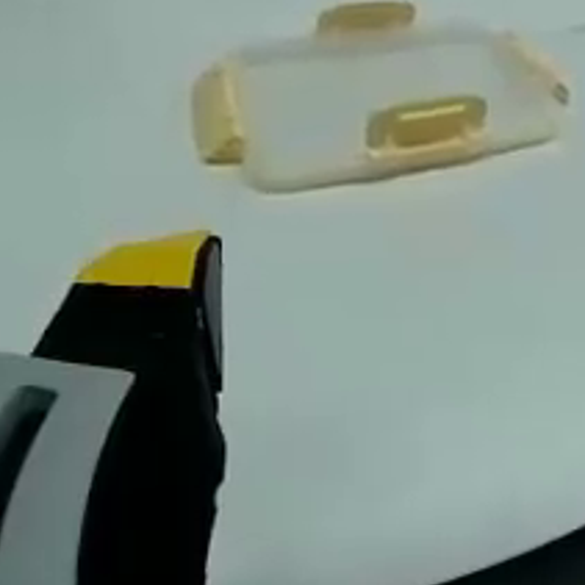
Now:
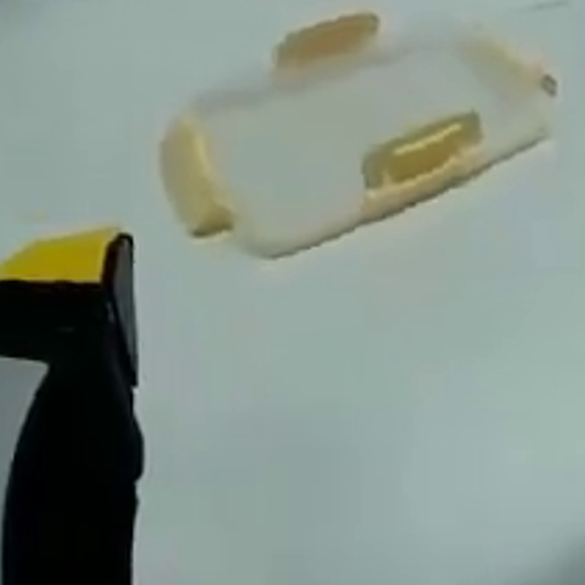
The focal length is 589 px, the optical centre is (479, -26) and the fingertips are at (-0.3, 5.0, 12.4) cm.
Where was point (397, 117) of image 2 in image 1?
[415, 96]
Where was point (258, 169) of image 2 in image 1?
[276, 115]
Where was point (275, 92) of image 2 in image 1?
[312, 55]
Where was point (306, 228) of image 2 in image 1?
[307, 172]
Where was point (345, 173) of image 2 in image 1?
[356, 133]
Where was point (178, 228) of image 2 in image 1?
[194, 155]
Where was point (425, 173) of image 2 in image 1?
[428, 144]
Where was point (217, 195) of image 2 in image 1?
[235, 131]
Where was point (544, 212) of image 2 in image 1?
[533, 200]
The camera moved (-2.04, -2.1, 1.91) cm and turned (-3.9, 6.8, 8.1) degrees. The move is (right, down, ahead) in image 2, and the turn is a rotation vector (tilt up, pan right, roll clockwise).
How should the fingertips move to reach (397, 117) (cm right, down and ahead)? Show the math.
In image 1: (415, 96)
Lens distortion: small
Without the rotation = (415, 96) rotated by (3.9, -6.8, -8.1) degrees = (360, 69)
Parallax in y = 69 - 117 = -48 px
Pixels from centre = 69 - (-26) = 95 px
Depth = (focal length × move down - pixels from centre × move ahead) / parallax = (589 × (-2.1) - 95 × 1.91) / (-48) = (-1236.9 - 181.45) / (-48) = -1418.35 / (-48) = 29.5 cm
Right of the camera ≈ -4.2 cm
Down from the camera ≈ 7.4 cm
Offset = (right, down, depth) - fingertips = (-4.2, 7.4, 29.5) - (-0.3, 5.0, 12.4) = (-3.9, 2.4, 17.1) cm
Between the fingers? no
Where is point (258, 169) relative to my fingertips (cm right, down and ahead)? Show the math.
In image 1: (276, 115)
Lens distortion: too large to triangulate
Depth ≈ 25.0 cm
Right of the camera ≈ -10.3 cm
Down from the camera ≈ 9.1 cm
Offset = (right, down, depth) - fingertips = (-10.3, 9.1, 25.0) - (-0.3, 5.0, 12.4) = (-10.0, 4.1, 12.6) cm
Between the fingers? no
